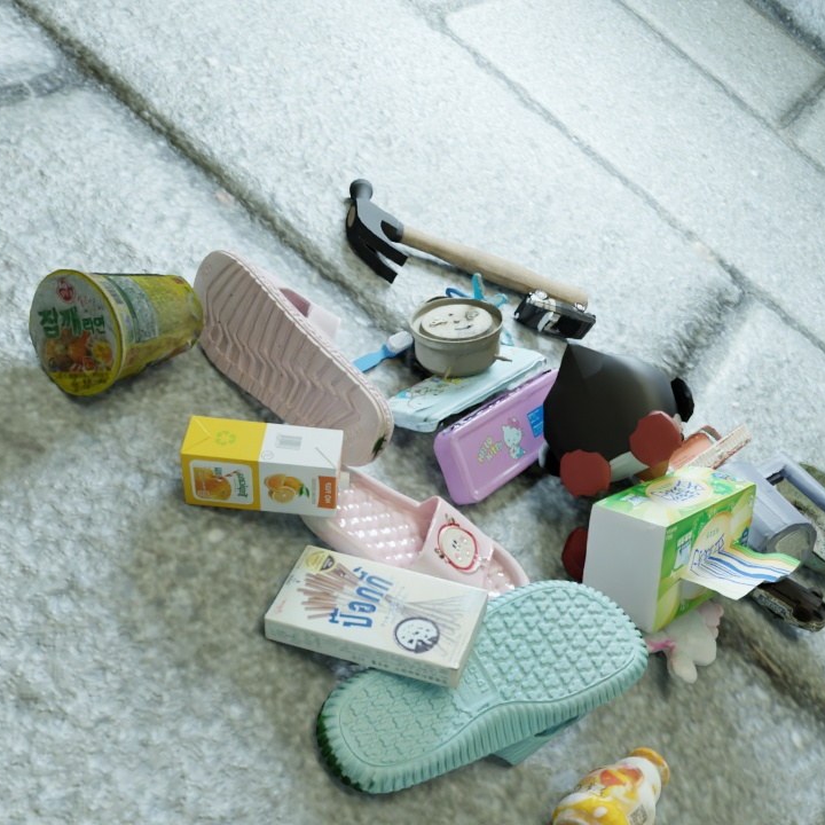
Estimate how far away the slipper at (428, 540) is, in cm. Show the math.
Edge pixels: (304, 516), (517, 587)
Actual size across the view ~ 18.7 cm
Size in pixels = sqrt((517 - 304)**2 + (587 - 516)**2) = 225 px
Focal length ~ 1050 px
Depth = focal length * actual size / size in pixels = 1050 * 18.7 / 225 = 87.3 cm
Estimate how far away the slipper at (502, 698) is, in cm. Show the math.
Edge pixels: (331, 771), (626, 613)
Actual size across the view ~ 25.6 cm
Size in pixels = sqrt((626 - 331)**2 + (771 - 613)**2) = 335 px
Depth = focal length * actual size / size in pixels = 1050 * 25.6 / 335 = 80.2 cm
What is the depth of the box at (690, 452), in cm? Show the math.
Edge pixels: (644, 481), (741, 425)
Actual size across the view ~ 12.4 cm
Size in pixels = sqrt((741 - 644)**2 + (481 - 425)**2) = 112 px
Depth = focal length * actual size / size in pixels = 1050 * 12.4 / 112 = 116.2 cm
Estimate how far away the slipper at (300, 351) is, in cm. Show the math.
Edge pixels: (193, 282), (389, 441)
Actual size across the view ~ 21.8 cm
Size in pixels = sqrt((389 - 193)**2 + (441 - 282)**2) = 252 px
Depth = focal length * actual size / size in pixels = 1050 * 21.8 / 252 = 90.8 cm
